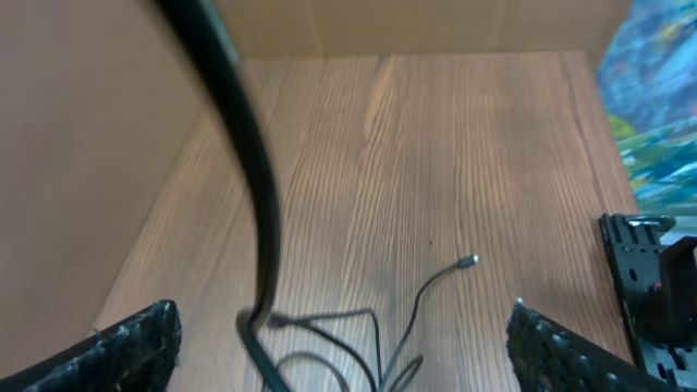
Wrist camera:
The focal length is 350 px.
Prompt: i need the depth for the spot at 400,51
Round it.
Response: 31 inches

Prompt: i need the depth for the spot at 389,370
Round it.
Response: 18 inches

Prompt: Depth of the spot at 611,257 from the viewer? Round it.
Response: 19 inches

Prompt: What's the extra depth of the spot at 357,85 beyond the spot at 23,256? Round it.
Response: 12 inches

Prompt: The spot at 459,156 — depth? Round it.
Response: 24 inches

Prompt: So how far away from us is the spot at 369,123 in this picture? Round it.
Response: 27 inches

Prompt: How far apart are the spot at 369,123 and the spot at 23,256 in real space, point to point? Round it.
Response: 22 inches

Prompt: How far do you reckon the spot at 459,156 is from the spot at 400,51? Round it.
Response: 12 inches

